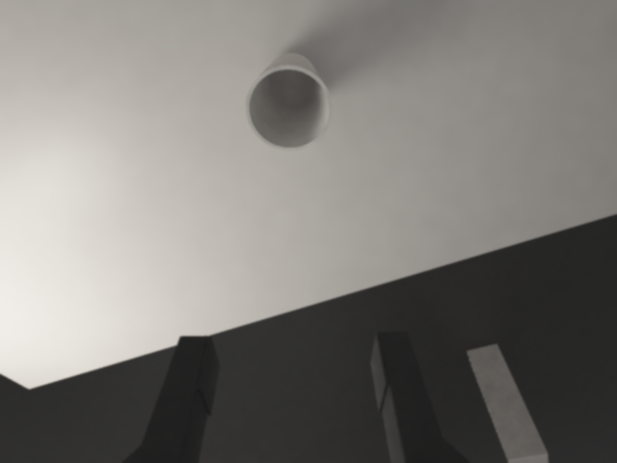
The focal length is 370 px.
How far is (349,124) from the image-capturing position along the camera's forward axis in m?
0.401

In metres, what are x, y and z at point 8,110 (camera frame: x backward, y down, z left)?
(-0.387, -0.126, 0.313)

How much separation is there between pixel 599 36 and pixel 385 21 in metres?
0.202

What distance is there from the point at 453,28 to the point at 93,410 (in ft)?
8.216

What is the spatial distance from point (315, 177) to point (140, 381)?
6.199 feet

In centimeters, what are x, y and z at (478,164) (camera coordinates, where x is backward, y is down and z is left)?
(-43.2, -7.8, -19.8)

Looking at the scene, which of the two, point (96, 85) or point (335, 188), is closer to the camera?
point (96, 85)

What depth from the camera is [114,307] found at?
587 millimetres

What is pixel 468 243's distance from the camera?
51.0 centimetres

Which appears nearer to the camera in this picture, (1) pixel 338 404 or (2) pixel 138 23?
(2) pixel 138 23

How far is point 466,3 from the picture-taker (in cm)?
33.0

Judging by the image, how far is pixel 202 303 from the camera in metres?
0.583

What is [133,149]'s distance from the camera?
41.7 cm

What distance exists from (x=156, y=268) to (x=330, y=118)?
357 mm

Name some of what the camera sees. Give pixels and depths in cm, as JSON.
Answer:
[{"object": "cup", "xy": [289, 104], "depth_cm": 38.0}]

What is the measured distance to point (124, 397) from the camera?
6.578 ft

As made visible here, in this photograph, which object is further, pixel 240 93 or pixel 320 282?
pixel 320 282

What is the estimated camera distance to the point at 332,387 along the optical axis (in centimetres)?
195.4
